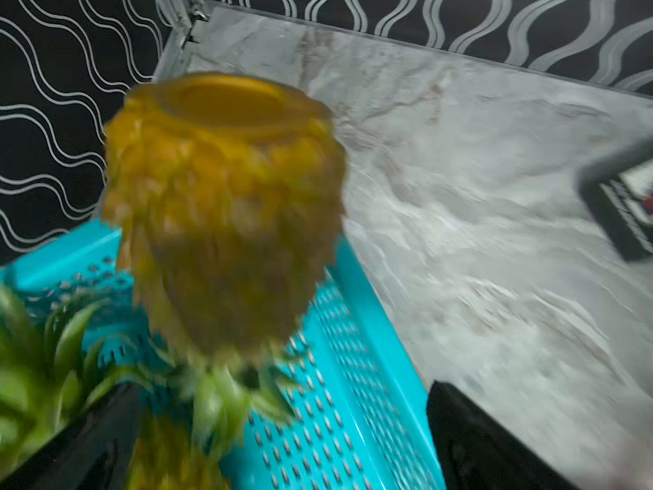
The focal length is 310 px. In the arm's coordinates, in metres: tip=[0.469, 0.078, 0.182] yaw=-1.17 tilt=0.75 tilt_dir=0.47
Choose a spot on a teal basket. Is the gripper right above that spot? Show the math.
Teal basket: pixel (352, 463)
Spot straight below the gripper: (298, 354)
Gap right in the picture ≈ 0.040 m
Gap up in the picture ≈ -0.072 m
Picture right, in the arm's axes = (cos(yaw), sin(yaw)) = (cos(-1.17), sin(-1.17)) = (0.390, -0.921)
Picture up, in the arm's axes = (-sin(yaw), cos(yaw)) = (0.921, 0.390)
Move = gap right × picture right + gap up × picture up = 0.040 × (0.390, -0.921) + (-0.072) × (0.921, 0.390) = (-0.051, -0.065) m
Target = tip + move = (0.469, 0.078) + (-0.051, -0.065) = (0.418, 0.013) m
Distance to move = √((-0.051)² + (-0.065)²) = 0.083 m
Lined up (within 0.02 m)? 0.083 ≥ 0.02, so no
